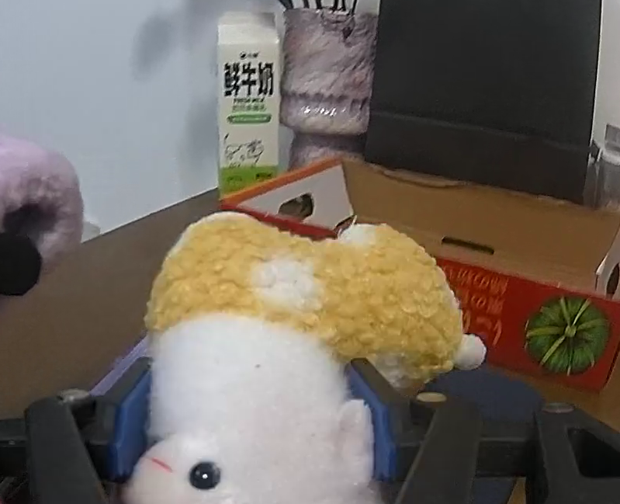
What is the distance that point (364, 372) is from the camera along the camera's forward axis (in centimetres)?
12.4

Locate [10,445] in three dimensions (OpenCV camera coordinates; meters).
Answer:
(-0.051, 0.034, 0.086)

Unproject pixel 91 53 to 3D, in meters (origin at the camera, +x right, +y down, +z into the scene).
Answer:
(-0.381, -0.350, 0.925)

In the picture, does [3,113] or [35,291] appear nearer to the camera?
[35,291]

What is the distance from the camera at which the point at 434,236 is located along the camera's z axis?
0.61 metres

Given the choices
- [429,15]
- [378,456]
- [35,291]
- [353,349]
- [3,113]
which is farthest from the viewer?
[3,113]

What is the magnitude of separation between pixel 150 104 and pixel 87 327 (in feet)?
1.96

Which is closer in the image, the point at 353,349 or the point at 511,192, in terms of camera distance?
the point at 353,349

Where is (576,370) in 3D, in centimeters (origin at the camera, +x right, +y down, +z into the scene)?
(17.9, 7.9, 35.1)

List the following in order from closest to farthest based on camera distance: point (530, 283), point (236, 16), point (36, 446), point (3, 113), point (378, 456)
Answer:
point (36, 446), point (378, 456), point (530, 283), point (236, 16), point (3, 113)

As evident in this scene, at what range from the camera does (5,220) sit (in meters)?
0.15

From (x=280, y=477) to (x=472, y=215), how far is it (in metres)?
0.52

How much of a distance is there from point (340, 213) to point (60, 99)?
65.9cm

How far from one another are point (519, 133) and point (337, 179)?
0.20 m

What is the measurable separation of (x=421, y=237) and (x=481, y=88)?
0.17m

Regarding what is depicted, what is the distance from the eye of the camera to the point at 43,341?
37.1 cm

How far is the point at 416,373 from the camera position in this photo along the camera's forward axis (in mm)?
158

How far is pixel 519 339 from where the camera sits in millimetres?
366

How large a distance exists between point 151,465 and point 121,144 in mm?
938

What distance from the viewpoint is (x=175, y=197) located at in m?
0.94

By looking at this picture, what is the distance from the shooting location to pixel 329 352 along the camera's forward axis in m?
0.13

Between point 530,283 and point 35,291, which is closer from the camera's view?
point 530,283

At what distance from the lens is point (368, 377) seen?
0.12m
